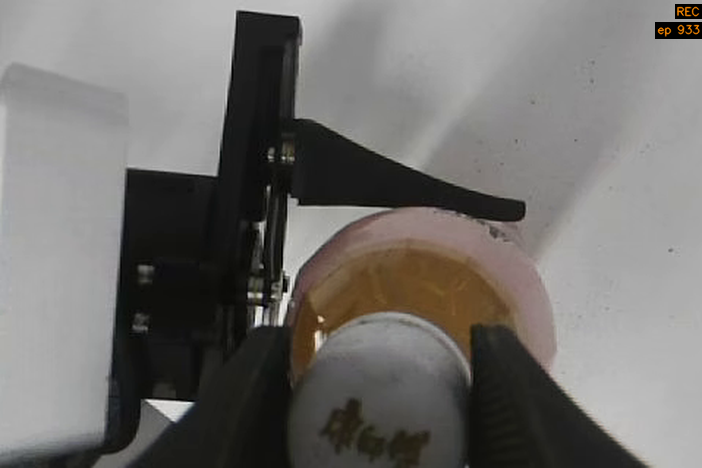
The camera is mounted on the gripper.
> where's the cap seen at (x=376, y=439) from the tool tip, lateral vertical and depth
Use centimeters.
left: 0 cm; down: 0 cm; back: 1 cm
